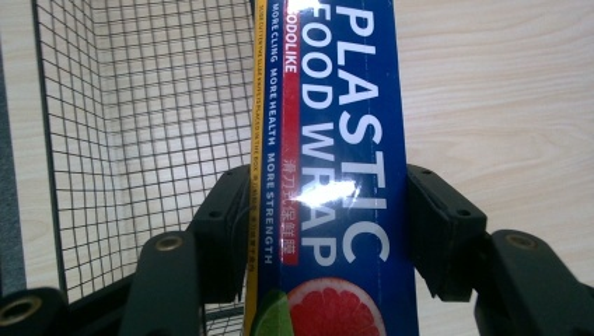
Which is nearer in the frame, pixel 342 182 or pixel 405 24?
pixel 342 182

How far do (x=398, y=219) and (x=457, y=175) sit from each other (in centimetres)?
23.7

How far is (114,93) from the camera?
10.77 inches

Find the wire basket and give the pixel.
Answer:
[140,140]

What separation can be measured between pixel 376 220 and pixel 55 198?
21.1cm

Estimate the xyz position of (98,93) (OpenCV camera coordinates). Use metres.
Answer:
(-0.179, -0.068, 0.272)

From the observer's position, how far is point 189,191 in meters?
0.272

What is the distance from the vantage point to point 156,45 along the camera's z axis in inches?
11.00

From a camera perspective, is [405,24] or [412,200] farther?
[405,24]

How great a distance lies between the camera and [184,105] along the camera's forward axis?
0.277 m

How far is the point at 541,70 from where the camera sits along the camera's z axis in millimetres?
302

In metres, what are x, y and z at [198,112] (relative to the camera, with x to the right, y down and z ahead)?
(-0.090, -0.051, 0.277)

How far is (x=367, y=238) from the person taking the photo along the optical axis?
8.3cm

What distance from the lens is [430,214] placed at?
78mm

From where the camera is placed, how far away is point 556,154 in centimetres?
29.6

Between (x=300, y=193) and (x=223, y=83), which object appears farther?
(x=223, y=83)

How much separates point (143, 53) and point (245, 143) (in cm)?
12.6

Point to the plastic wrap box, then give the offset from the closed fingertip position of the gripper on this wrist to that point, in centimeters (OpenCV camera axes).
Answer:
(336, 174), offset (0.2, -0.6, -2.8)

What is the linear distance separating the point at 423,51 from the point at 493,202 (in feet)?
0.528
